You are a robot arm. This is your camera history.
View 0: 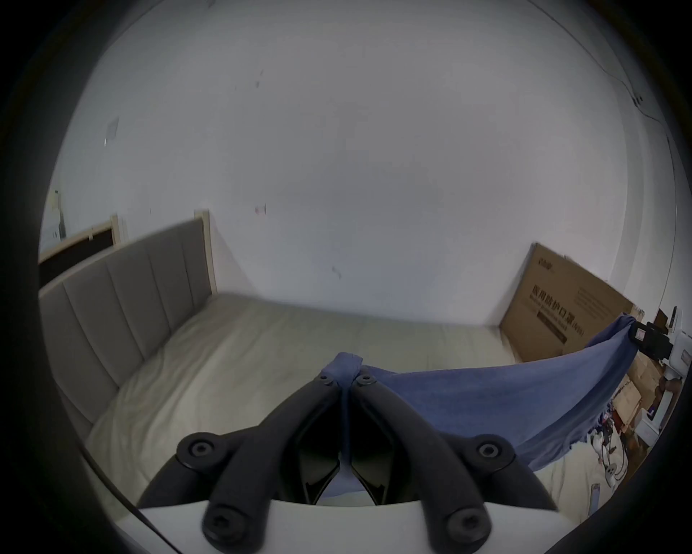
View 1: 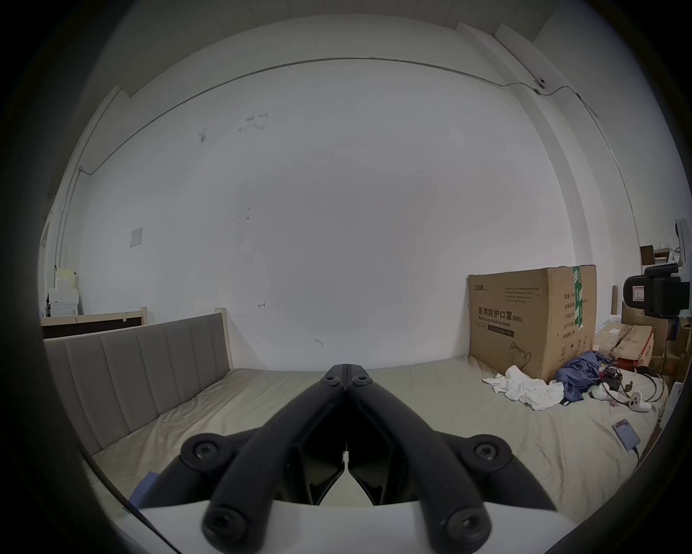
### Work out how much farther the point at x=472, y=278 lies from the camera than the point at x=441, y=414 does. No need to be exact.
51 cm

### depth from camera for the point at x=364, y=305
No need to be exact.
113 cm

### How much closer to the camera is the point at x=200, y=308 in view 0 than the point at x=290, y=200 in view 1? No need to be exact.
44 cm

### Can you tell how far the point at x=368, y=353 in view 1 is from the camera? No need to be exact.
111 cm

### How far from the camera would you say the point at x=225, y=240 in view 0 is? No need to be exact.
80 cm

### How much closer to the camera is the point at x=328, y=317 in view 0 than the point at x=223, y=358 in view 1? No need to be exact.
19 cm

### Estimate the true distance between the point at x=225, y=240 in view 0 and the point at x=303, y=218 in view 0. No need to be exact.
38 cm

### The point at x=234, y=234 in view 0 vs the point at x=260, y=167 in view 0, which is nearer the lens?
The point at x=260, y=167 in view 0

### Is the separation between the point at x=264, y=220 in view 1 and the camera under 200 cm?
Yes

